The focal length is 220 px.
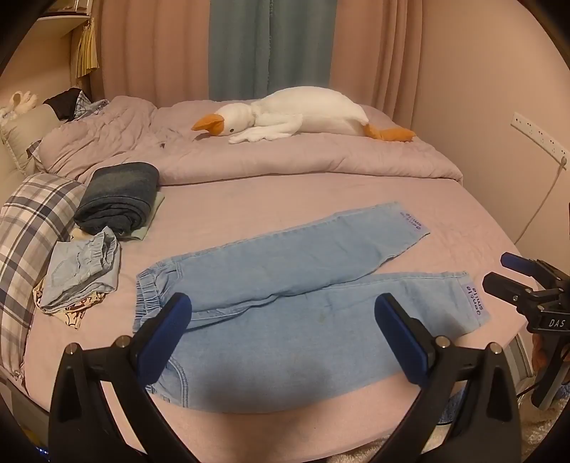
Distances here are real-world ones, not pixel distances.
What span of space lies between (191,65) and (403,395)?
155.2 centimetres

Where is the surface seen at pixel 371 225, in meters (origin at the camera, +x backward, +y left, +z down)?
(-0.488, -0.196, -0.017)

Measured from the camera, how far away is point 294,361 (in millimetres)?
267

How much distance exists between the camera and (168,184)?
22.45 inches

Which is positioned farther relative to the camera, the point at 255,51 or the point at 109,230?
the point at 255,51

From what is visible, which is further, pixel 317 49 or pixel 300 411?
pixel 317 49

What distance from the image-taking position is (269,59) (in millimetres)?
958

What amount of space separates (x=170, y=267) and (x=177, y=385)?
22.0 centimetres

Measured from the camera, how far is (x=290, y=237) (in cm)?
45.1

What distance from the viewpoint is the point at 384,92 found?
117.2 cm

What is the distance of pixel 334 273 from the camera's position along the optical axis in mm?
382

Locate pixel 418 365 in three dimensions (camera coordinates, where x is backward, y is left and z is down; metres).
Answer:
(-0.061, -0.050, 0.051)

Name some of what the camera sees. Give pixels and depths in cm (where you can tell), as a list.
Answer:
- folded dark denim garment [119,198]: 37.3 cm
- bunched quilt [249,156]: 59.4 cm
- plaid pillow [32,221]
- white goose plush [303,112]: 70.2 cm

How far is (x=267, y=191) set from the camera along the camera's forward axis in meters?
0.57

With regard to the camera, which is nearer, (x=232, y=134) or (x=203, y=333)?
(x=203, y=333)

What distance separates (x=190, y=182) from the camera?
57.6 cm

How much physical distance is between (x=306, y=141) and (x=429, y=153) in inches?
21.51

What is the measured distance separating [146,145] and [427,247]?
91.1 cm
